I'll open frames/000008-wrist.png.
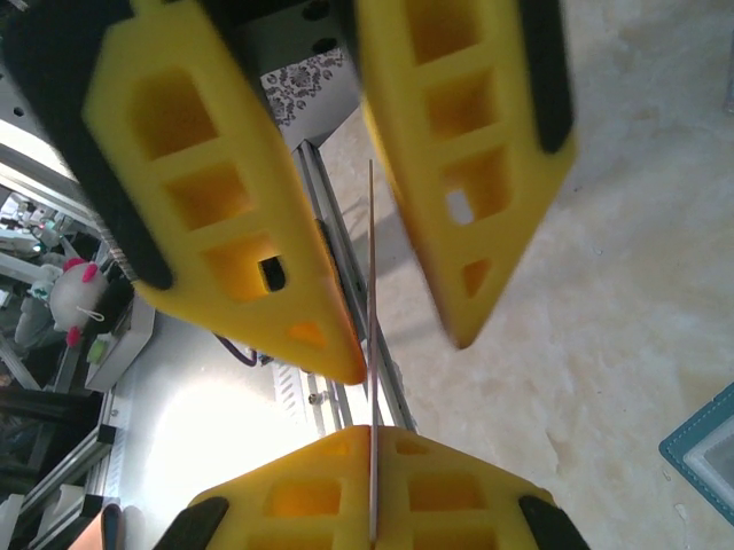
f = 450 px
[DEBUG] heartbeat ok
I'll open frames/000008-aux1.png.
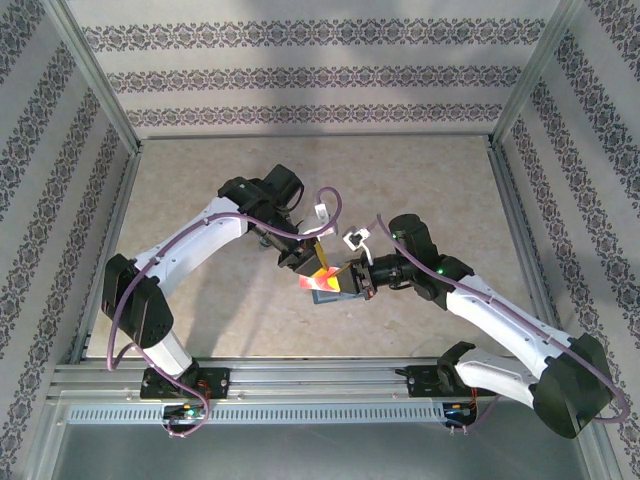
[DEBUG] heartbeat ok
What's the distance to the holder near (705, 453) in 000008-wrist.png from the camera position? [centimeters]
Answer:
about 20.7 centimetres
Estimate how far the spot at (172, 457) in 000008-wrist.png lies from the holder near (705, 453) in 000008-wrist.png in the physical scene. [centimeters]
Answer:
about 55.3 centimetres
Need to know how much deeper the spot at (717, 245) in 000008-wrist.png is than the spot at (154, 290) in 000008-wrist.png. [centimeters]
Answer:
about 18.0 centimetres
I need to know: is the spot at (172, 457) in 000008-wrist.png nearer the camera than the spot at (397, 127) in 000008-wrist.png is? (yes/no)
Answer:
no
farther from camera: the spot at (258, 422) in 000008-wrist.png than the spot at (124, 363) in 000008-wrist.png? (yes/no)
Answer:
no
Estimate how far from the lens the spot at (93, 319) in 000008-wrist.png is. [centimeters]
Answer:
about 77.0 centimetres
